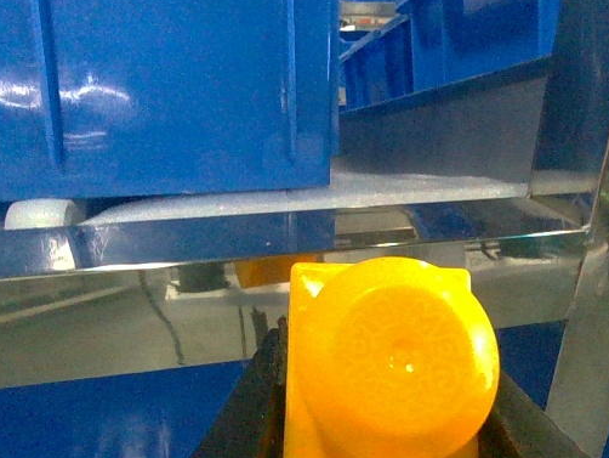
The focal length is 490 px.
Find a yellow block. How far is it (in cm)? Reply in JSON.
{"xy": [394, 351], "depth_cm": 6.5}
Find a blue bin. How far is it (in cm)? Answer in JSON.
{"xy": [92, 68], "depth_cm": 21.6}
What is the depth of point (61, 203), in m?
0.226
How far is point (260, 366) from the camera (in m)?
0.080
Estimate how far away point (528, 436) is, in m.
0.067
